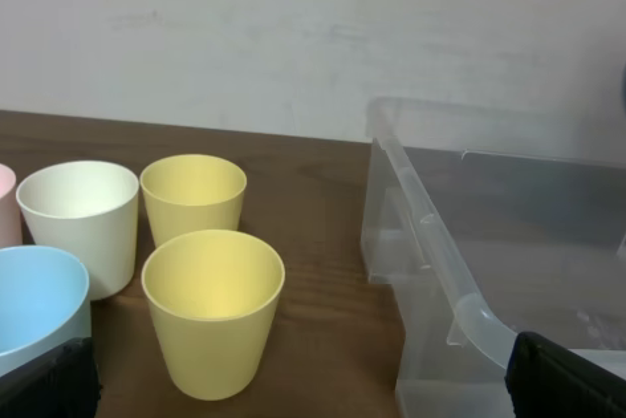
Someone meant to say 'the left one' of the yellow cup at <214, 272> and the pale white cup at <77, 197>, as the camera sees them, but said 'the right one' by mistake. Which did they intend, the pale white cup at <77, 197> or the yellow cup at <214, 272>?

The pale white cup.

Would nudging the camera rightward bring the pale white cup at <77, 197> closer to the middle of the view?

No.

